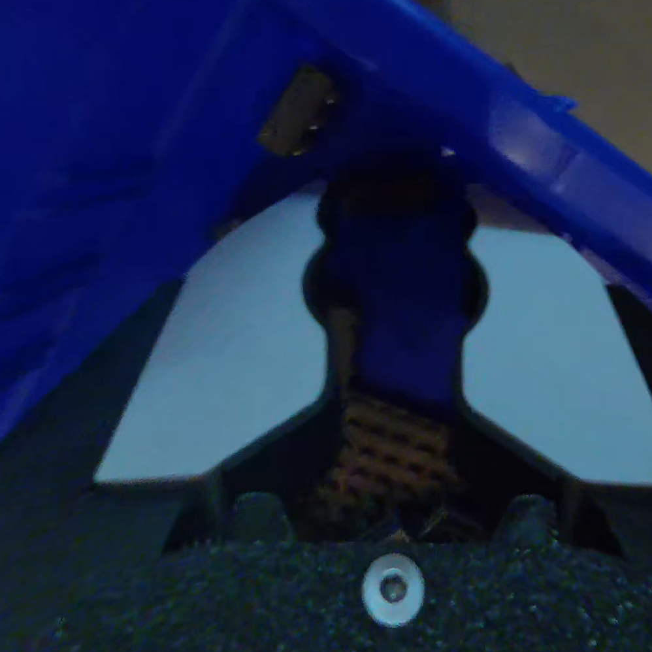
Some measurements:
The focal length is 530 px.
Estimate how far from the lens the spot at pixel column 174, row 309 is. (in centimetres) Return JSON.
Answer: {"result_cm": 9.2}
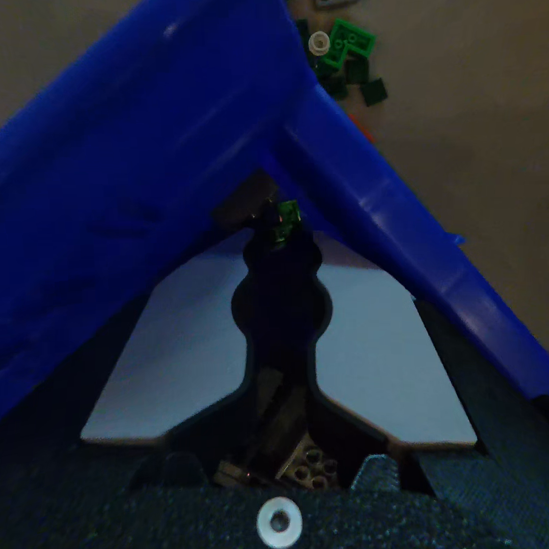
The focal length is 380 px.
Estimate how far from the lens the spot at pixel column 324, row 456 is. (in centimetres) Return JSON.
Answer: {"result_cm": 15.3}
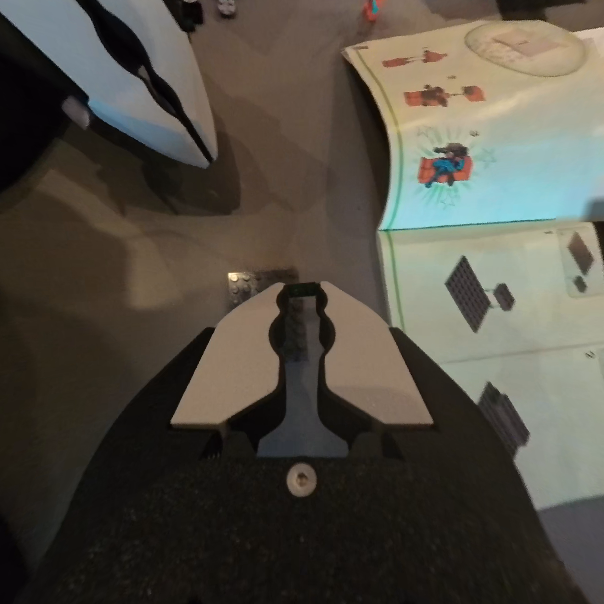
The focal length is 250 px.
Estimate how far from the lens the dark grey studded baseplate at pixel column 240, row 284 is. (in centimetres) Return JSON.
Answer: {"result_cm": 17.6}
